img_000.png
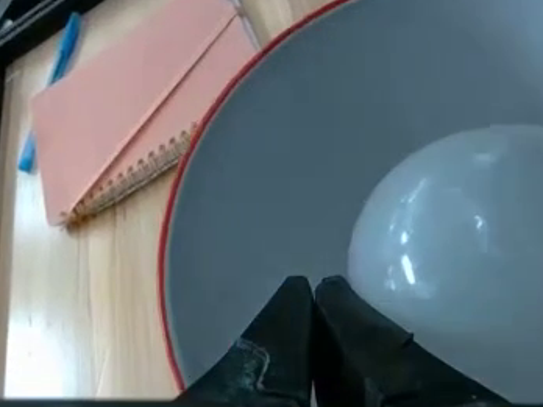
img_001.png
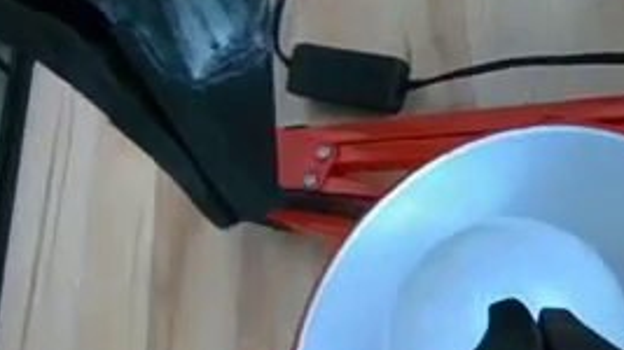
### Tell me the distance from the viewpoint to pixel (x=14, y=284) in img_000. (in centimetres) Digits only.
35.1

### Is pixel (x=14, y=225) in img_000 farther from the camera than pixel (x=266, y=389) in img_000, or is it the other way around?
pixel (x=14, y=225) in img_000

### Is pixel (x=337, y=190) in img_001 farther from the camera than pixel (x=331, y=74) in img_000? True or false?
True

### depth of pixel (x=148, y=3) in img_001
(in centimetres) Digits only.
16.0

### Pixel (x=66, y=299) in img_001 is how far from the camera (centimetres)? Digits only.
41.4

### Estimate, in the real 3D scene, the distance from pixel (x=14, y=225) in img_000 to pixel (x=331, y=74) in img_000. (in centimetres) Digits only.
31.1

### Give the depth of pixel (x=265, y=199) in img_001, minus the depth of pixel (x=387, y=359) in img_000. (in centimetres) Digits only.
11.4

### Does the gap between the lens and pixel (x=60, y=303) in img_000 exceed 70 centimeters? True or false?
False

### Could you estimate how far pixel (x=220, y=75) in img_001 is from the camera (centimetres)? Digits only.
17.0

